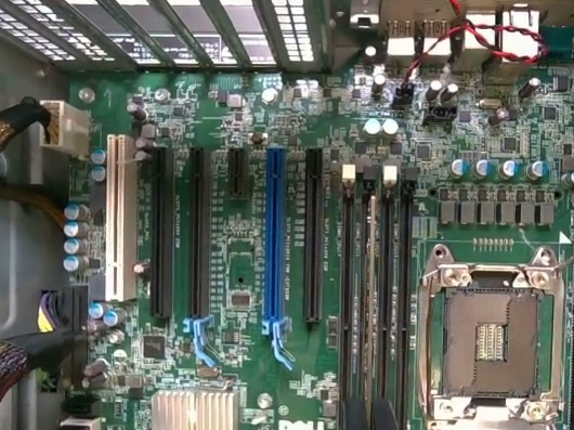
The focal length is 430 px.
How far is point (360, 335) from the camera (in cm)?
23.1
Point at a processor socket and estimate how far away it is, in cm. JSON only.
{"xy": [491, 338], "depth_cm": 23.0}
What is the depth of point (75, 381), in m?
0.231
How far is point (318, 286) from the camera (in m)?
0.229
